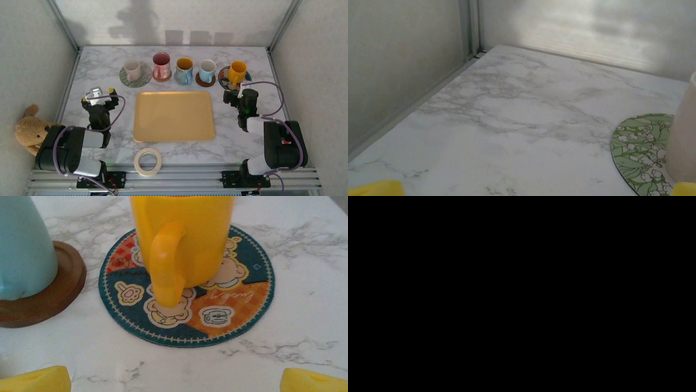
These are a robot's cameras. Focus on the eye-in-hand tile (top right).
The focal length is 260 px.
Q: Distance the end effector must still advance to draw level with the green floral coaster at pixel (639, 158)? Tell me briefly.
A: Roughly 16.3cm ahead of the tips.
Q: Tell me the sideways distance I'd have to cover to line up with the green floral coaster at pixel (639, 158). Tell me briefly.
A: 11.3cm to the right, roughly.
